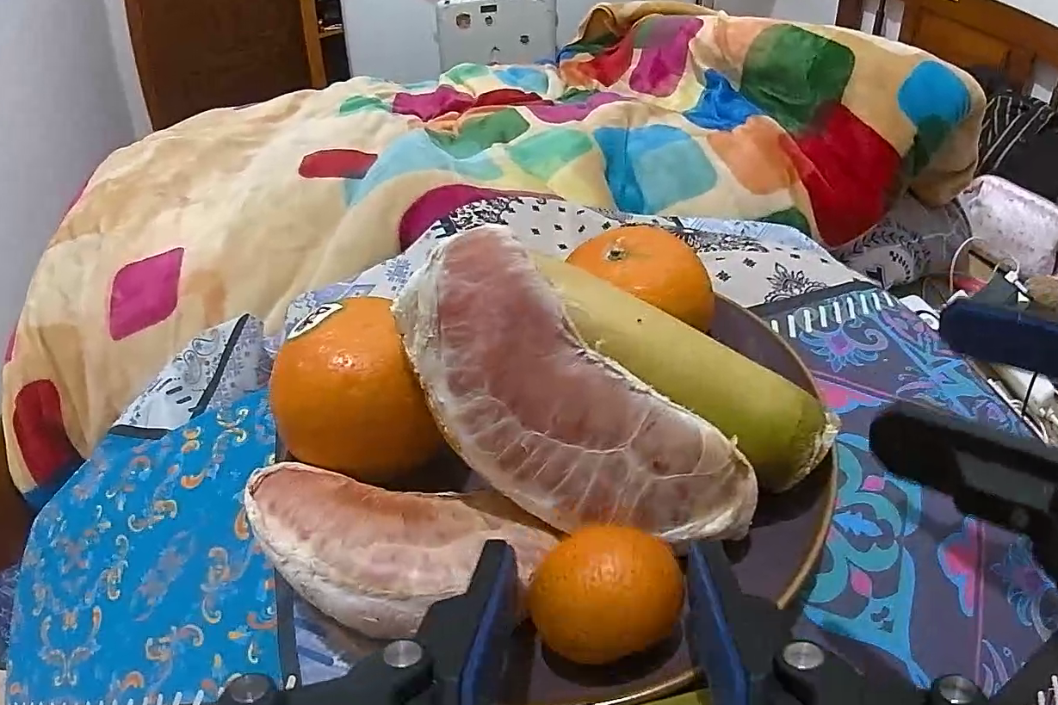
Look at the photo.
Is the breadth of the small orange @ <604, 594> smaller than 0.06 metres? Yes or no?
yes
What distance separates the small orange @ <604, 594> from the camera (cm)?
Looks like 10.8 centimetres.
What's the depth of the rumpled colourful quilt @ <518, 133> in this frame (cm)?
Its depth is about 50.4 centimetres.
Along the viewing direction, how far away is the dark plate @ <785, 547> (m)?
Depth: 0.143 metres.
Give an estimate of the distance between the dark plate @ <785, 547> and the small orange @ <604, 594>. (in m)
About 0.063 metres, straight-line.
